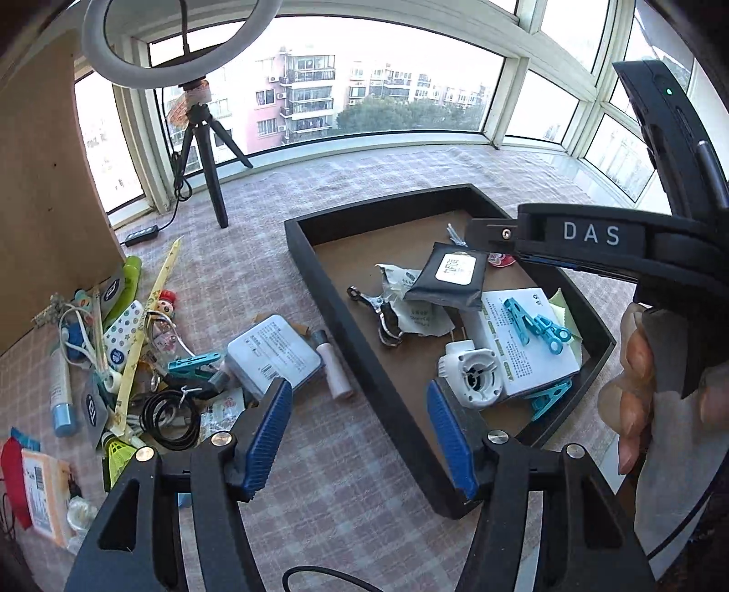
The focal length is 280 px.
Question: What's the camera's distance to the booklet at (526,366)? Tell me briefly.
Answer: Looks like 23.3 cm.

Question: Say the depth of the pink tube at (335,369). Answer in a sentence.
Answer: It's roughly 24.3 cm from the lens.

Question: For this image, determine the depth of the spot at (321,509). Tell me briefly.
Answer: Maybe 18.5 cm.

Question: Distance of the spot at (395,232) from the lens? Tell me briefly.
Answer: 37.3 cm or so.

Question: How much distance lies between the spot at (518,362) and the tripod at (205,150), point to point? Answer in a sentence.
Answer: That's roughly 44.6 cm.

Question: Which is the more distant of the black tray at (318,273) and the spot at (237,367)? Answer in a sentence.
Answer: The black tray at (318,273) is further away.

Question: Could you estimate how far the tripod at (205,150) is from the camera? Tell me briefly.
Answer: 28.8 cm or so.

